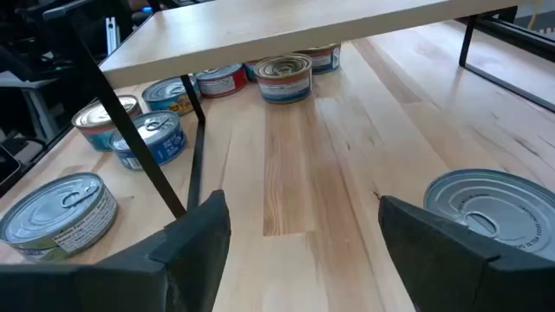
> Suppose a robot drags the silver-topped tin at pixel (484, 198) a little to the right. Relative to the image, is that toward the centre or away from the centre?
A. away from the centre B. toward the centre
A
> In a right-to-left scan of the image, is the silver-topped tin at pixel (484, 198) met before or after the midpoint?
A. before B. after
A
